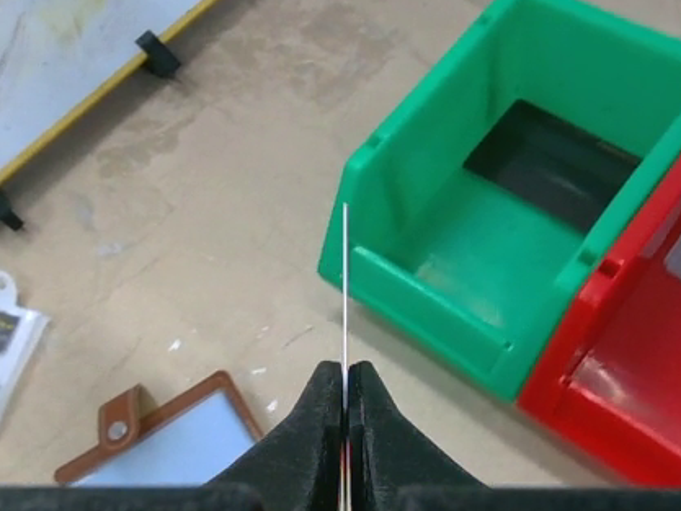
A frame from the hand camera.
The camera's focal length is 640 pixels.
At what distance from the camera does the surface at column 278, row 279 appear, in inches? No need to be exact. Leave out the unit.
15
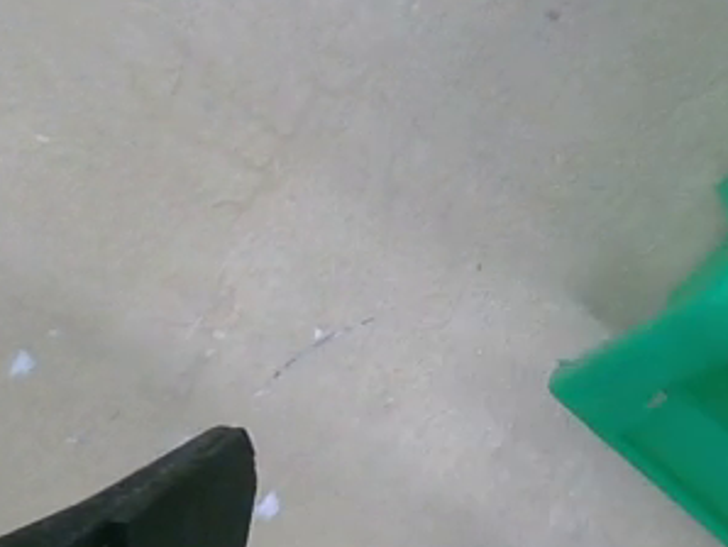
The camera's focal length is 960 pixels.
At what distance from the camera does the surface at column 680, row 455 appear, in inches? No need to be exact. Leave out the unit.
8
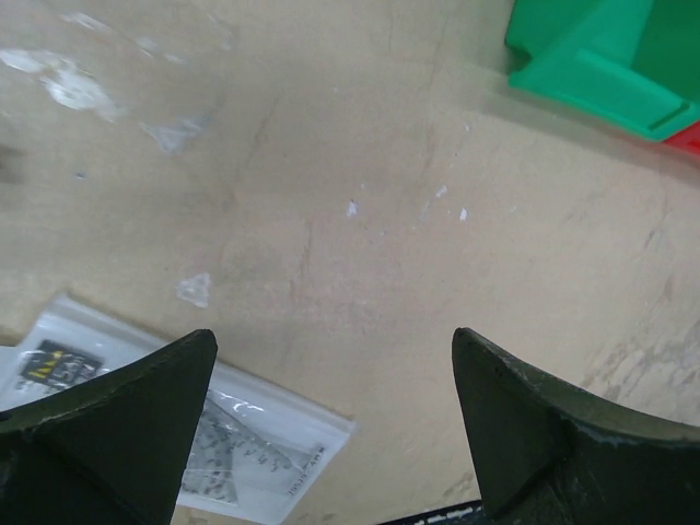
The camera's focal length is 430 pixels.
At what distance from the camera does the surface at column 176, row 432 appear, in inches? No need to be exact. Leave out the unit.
4
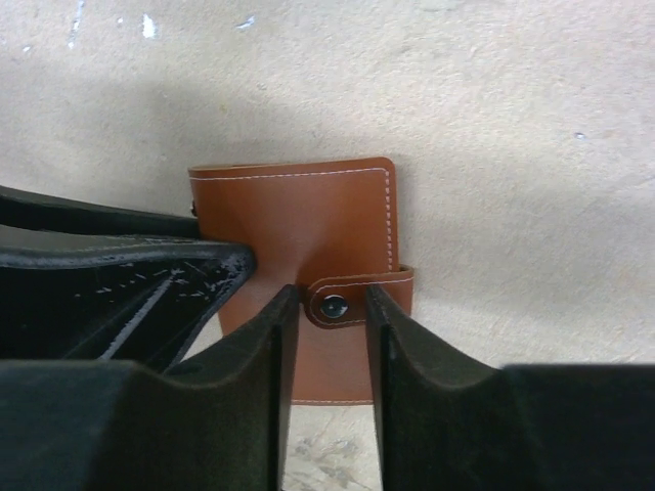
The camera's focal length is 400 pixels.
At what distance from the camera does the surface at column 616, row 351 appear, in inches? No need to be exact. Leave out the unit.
6
